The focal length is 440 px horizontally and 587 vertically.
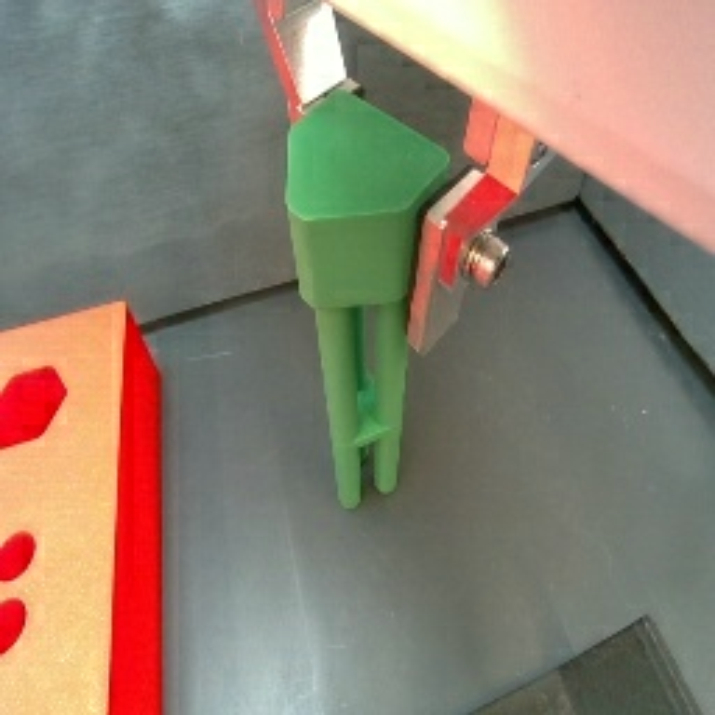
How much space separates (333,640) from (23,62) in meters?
0.293

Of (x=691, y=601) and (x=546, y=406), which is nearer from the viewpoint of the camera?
(x=691, y=601)

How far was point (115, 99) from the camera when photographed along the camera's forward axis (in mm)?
261

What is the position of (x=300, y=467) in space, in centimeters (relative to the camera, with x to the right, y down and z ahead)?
(-2.6, 4.4, 23.8)

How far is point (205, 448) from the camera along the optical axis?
0.245 metres

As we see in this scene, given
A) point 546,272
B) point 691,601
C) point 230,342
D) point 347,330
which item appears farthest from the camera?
point 546,272

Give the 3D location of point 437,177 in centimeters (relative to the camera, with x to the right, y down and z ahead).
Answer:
(2.3, -3.6, 11.3)

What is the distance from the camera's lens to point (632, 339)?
0.272m

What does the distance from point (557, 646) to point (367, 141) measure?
0.596ft

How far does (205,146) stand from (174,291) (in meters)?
0.072

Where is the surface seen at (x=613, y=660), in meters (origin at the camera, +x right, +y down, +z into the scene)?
(0.103, 0.088, 0.168)

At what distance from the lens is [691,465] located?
231 mm

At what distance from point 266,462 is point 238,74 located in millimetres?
181

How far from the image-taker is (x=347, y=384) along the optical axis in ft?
0.524

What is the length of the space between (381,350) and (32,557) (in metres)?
0.155

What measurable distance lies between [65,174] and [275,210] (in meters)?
0.126

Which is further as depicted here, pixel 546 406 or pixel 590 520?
pixel 546 406

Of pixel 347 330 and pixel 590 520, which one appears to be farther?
pixel 590 520

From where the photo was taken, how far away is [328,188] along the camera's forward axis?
11.1 cm

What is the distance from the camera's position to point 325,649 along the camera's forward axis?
196 millimetres

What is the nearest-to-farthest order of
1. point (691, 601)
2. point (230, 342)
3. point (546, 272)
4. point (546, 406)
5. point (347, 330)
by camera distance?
point (347, 330) < point (691, 601) < point (546, 406) < point (230, 342) < point (546, 272)

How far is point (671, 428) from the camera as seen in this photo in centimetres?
24.2

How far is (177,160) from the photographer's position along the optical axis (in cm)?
27.2
